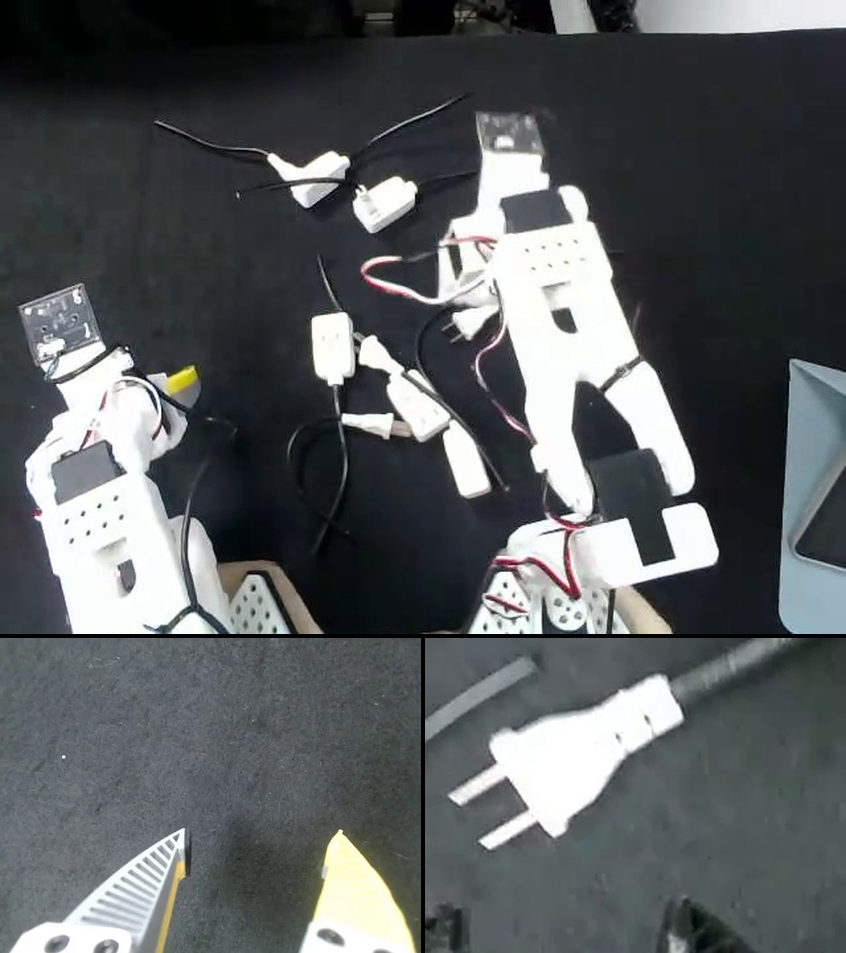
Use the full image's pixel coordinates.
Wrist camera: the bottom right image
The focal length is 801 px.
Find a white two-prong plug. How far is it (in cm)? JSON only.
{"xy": [567, 769], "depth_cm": 17.5}
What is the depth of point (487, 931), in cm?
19.8
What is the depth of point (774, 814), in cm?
18.3
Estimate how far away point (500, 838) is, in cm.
19.1
